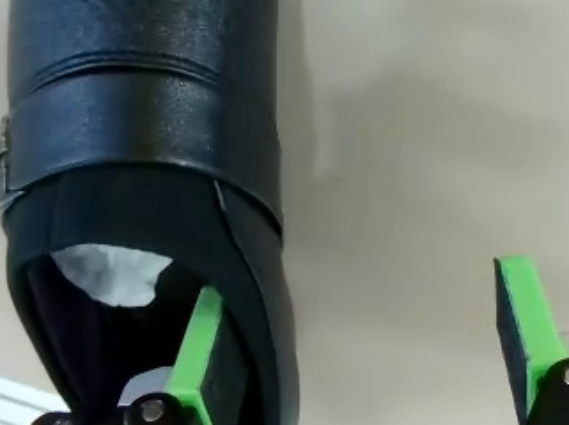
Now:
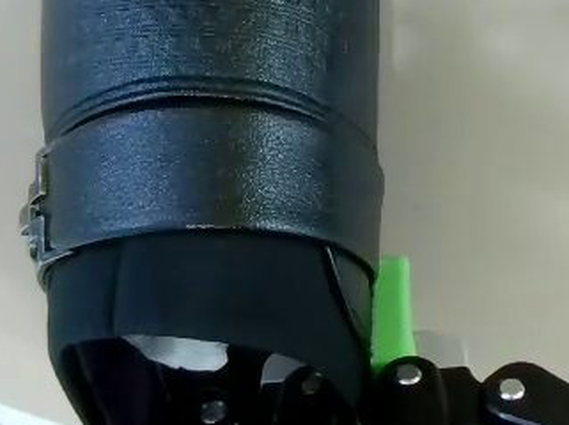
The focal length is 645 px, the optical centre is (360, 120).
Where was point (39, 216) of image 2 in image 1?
[2, 168]
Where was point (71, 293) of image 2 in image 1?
[23, 223]
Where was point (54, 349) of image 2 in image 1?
[10, 275]
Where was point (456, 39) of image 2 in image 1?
[360, 34]
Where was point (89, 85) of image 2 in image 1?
[40, 69]
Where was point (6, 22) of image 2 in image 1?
out of view
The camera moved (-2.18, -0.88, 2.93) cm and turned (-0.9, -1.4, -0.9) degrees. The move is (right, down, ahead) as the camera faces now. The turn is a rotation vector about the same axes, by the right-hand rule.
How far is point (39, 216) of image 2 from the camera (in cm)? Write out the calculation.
Same point in image 1: (2, 168)
Lens distortion: too large to triangulate
Depth: about 10.6 cm
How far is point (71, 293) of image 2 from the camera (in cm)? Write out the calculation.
Same point in image 1: (23, 223)
Lens distortion: too large to triangulate
Depth: about 9.8 cm
